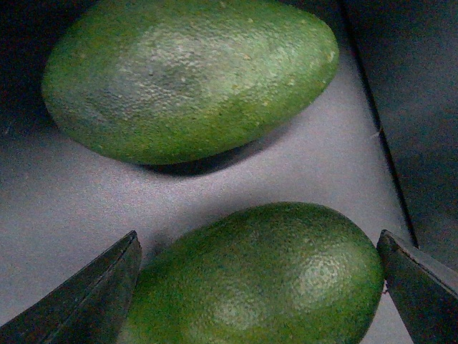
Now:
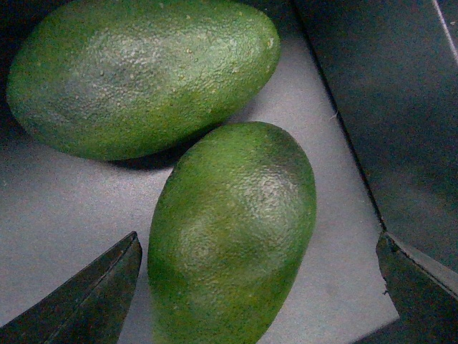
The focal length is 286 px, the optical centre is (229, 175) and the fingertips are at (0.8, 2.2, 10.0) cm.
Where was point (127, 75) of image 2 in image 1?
[178, 78]
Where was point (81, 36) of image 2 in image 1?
[133, 30]
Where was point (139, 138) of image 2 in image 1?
[179, 146]
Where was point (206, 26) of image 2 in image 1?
[268, 32]
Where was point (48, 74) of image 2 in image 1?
[92, 68]
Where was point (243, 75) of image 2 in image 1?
[299, 89]
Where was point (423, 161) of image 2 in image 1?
out of view
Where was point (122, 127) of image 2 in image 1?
[164, 133]
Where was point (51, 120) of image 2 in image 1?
[87, 117]
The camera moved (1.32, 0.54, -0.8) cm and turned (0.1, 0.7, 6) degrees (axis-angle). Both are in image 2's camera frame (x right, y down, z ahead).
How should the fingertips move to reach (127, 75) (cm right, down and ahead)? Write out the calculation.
Match in image 1: (178, 78)
Lens distortion: small
With the camera's turn undone = (178, 78) rotated by (-0.1, -0.7, -6) degrees = (165, 84)
Shift in x = 165 - 127 = 38 px
Pixels from centre = 165 - 229 = -64 px
Depth = (focal length * move right - pixels from centre * move ahead) / shift = (286 * 1.32 - (-64) * (-0.8)) / 38 = (377.52 - 51.2) / 38 = 326.32 / 38 = 8.6 cm
Right of the camera = (x - centre x) * depth / focal length = (127 - 229) * 8.6 / 286 = -3.1 cm
Down from the camera = (y - centre y) * depth / focal length = (75 - 175) * 8.6 / 286 = -3.0 cm
From the fingertips = (right, down, depth) - fingertips = (-3.1, -3.0, 8.6) - (0.8, 2.2, 10.0) = (-3.9, -5.2, -1.4) cm
Between the fingers? no
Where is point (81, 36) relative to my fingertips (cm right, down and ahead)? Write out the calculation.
Match in image 1: (133, 30)
Lens distortion: small
With the camera's turn undone = (133, 30) rotated by (-0.1, -0.7, -6) degrees = (114, 41)
Shift in x = 114 - 81 = 33 px
Pixels from centre = 114 - 229 = -115 px
Depth = (focal length * move right - pixels from centre * move ahead) / shift = (286 * 1.32 - (-115) * (-0.8)) / 33 = (377.52 - 92) / 33 = 285.52 / 33 = 8.7 cm
Right of the camera = (x - centre x) * depth / focal length = (81 - 229) * 8.7 / 286 = -4.5 cm
Down from the camera = (y - centre y) * depth / focal length = (36 - 175) * 8.7 / 286 = -4.2 cm
From the fingertips = (right, down, depth) - fingertips = (-4.5, -4.2, 8.7) - (0.8, 2.2, 10.0) = (-5.3, -6.4, -1.3) cm
Between the fingers? no
